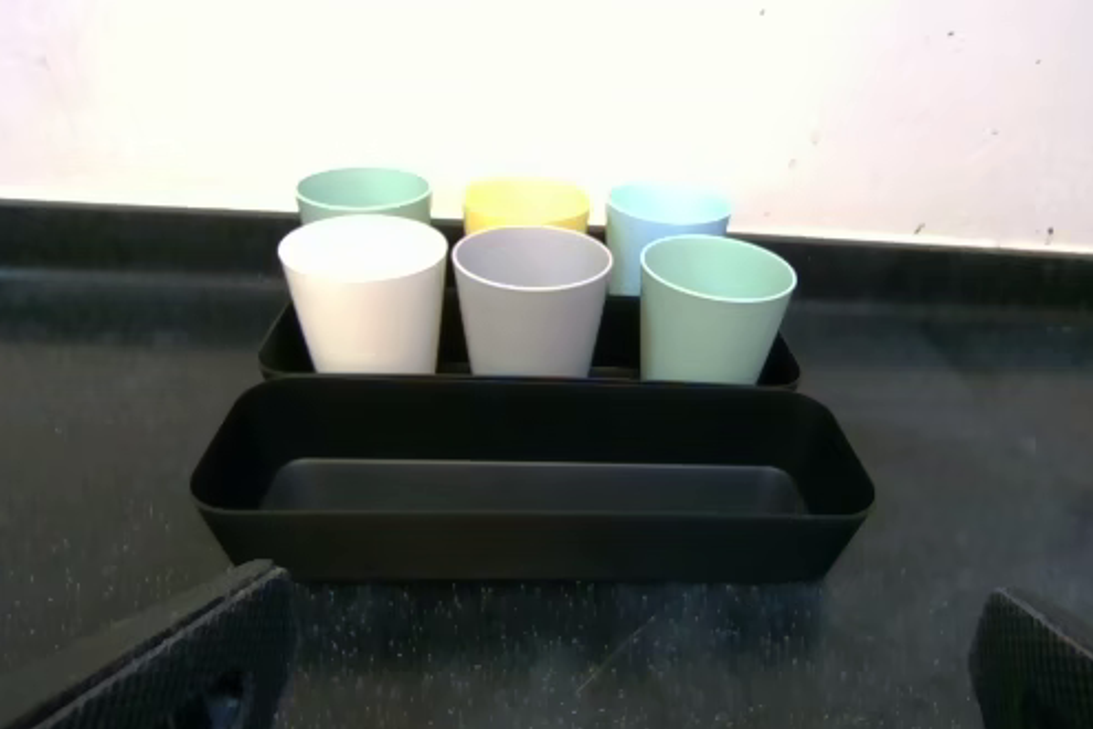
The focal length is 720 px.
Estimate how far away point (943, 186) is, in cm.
48.3
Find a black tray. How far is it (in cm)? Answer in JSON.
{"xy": [374, 478], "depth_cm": 32.7}
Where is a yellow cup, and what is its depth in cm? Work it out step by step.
Pixel: (506, 202)
Edges: (464, 206), (587, 204)
Apparent size = sqrt((587 - 464)^2 + (206 - 204)^2) = 123 px
Actual size ≈ 7.0 cm
Depth = focal length * actual size / apparent size = 720 * 7.0 / 123 = 41.0 cm
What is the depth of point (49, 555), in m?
0.278
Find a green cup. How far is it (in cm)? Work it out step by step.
Pixel: (716, 328)
Edges: (641, 309), (784, 309)
Apparent size = 784 - 641 = 143 px
Actual size ≈ 6.6 cm
Depth = focal length * actual size / apparent size = 720 * 6.6 / 143 = 33.2 cm
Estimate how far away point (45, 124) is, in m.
0.434
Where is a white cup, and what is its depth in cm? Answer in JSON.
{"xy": [349, 246], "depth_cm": 35.3}
